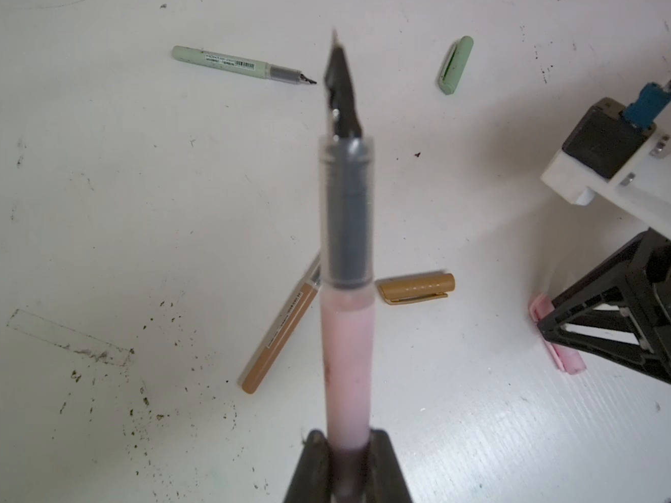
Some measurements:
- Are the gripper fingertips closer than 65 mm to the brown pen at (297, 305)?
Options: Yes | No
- No
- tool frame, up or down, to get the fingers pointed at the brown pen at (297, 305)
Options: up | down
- down
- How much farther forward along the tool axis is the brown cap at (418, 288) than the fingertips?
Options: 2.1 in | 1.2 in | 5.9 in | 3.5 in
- 5.9 in
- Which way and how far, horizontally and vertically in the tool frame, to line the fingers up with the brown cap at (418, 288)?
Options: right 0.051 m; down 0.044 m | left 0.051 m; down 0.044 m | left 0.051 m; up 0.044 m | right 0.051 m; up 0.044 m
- right 0.051 m; down 0.044 m
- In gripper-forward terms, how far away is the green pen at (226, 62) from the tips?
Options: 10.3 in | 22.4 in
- 10.3 in
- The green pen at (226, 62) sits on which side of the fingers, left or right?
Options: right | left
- left
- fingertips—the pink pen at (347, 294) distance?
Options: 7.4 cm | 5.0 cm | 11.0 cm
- 5.0 cm
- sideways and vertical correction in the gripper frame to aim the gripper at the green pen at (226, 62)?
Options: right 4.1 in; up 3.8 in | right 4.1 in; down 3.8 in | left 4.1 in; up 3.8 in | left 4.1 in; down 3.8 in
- left 4.1 in; up 3.8 in
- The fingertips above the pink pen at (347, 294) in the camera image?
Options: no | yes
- no
